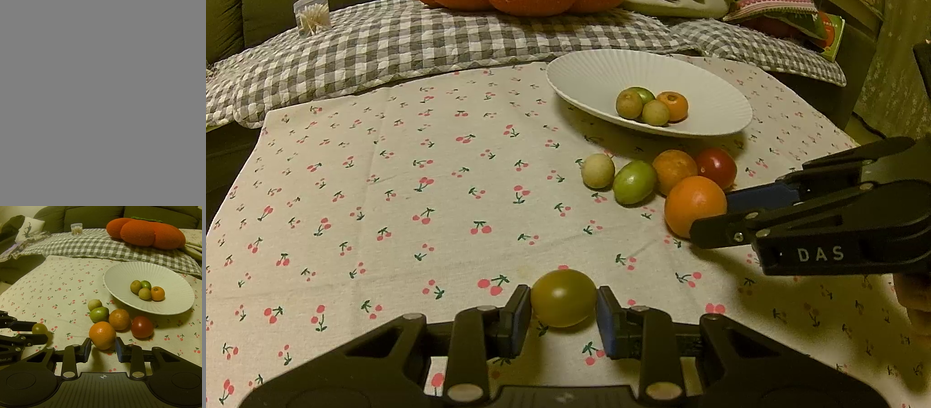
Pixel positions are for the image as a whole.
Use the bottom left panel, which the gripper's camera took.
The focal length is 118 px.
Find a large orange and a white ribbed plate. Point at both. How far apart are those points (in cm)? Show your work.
Large orange: pixel (102, 335), depth ≈ 15.6 cm
White ribbed plate: pixel (174, 278), depth ≈ 26.2 cm
Difference across the image ≈ 22.3 cm
Depth difference = 26.2 − 15.6 = 10.6 cm
Total distance = √(difference across the image² + depth difference²) = √(22.3² + 10.6²) = 24.7 cm
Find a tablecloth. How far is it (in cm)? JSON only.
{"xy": [59, 291], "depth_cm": 29.0}
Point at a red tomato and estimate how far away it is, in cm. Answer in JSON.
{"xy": [142, 326], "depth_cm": 17.5}
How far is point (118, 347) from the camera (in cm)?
11.2
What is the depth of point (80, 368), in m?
0.15
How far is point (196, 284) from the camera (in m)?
0.29
